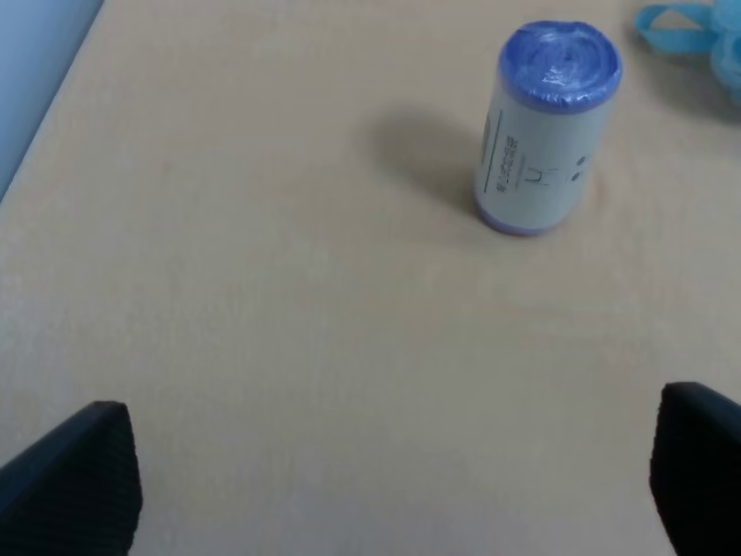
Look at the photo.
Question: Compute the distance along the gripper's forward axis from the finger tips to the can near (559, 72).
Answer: 268 mm

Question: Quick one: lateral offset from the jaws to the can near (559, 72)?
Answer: 93 mm to the right

